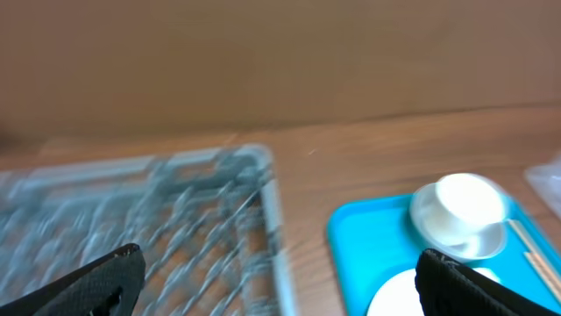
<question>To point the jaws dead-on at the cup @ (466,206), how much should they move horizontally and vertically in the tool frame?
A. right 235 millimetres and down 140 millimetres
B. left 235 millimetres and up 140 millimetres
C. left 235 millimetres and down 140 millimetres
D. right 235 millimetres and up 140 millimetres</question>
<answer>A</answer>
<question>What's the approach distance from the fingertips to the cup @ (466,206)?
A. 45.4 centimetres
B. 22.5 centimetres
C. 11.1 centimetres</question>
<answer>B</answer>
